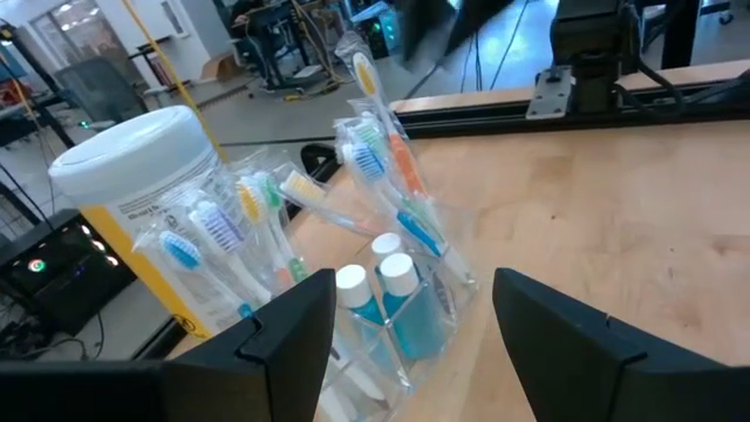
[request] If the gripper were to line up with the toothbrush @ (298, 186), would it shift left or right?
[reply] Left.
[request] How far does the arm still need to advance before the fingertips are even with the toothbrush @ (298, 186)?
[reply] 132 mm.
